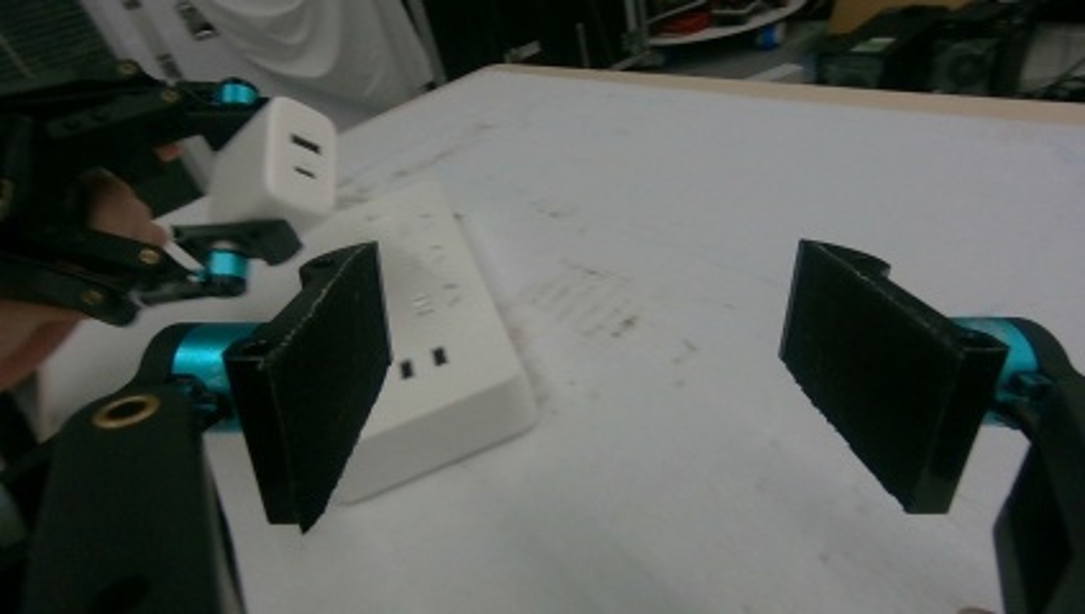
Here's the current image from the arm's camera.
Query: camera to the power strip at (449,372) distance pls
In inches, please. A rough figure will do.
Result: 8
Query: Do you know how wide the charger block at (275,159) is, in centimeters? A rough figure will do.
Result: 5
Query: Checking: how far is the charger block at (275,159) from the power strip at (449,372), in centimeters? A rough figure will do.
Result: 10
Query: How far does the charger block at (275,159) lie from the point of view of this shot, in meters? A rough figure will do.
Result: 0.20
